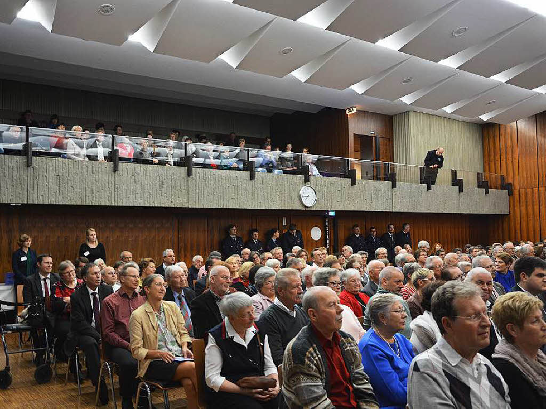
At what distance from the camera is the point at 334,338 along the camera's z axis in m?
2.97

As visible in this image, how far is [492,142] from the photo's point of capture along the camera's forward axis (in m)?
19.3

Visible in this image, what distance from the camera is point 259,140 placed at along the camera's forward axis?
1877cm

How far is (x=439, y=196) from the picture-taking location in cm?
1614

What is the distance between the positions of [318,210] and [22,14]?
8347mm

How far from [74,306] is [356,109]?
13534 millimetres

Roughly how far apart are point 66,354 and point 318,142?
44.0 ft

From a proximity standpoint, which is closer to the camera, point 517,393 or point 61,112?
point 517,393

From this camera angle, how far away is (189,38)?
34.9 feet

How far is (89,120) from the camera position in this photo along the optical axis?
48.8 ft

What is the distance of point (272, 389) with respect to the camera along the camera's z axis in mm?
3371

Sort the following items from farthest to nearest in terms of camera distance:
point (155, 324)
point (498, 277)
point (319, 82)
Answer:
point (319, 82) > point (498, 277) > point (155, 324)

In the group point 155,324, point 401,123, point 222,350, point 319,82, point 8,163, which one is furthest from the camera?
point 401,123

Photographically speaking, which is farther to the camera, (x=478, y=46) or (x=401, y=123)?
(x=401, y=123)

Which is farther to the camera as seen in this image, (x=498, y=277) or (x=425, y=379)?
(x=498, y=277)

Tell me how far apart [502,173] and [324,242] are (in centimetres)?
886

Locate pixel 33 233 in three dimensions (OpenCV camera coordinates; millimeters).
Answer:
(-4993, 605, 10148)

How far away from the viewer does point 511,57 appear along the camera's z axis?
43.4 ft

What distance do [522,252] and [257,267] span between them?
252 inches

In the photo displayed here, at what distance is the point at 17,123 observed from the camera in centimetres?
1268

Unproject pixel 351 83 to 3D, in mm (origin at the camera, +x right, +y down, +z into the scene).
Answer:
(2171, -3356, 13539)

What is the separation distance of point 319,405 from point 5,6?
30.5 feet

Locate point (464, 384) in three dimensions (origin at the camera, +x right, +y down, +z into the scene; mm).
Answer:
(851, 802, 2170)
